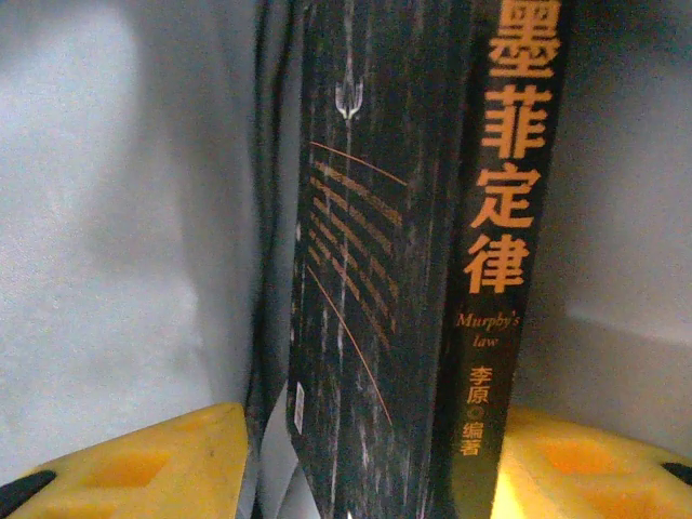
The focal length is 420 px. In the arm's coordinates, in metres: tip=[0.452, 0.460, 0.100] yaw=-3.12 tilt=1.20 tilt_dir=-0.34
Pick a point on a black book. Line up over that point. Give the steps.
Black book: at (411, 271)
Spot straight below the gripper: (354, 420)
Error right in the image ≈ 0.025 m
Error up in the image ≈ 0.036 m
Image right, in the arm's axes = (cos(yaw), sin(yaw)) = (cos(-3.12), sin(-3.12)) = (-1.000, -0.022)
Image up, in the arm's axes = (-sin(yaw), cos(yaw)) = (0.022, -1.000)
Move = error right × image right + error up × image up = 0.025 × (-1.000, -0.022) + 0.036 × (0.022, -1.000) = (-0.024, -0.037) m
New position = tip + move = (0.452, 0.460) + (-0.024, -0.037) = (0.428, 0.423) m
Length of the move = √((-0.024)² + (-0.037)²) = 0.044 m
Lined up to begin with (within 0.02 m)? 0.044 ≥ 0.02, so no
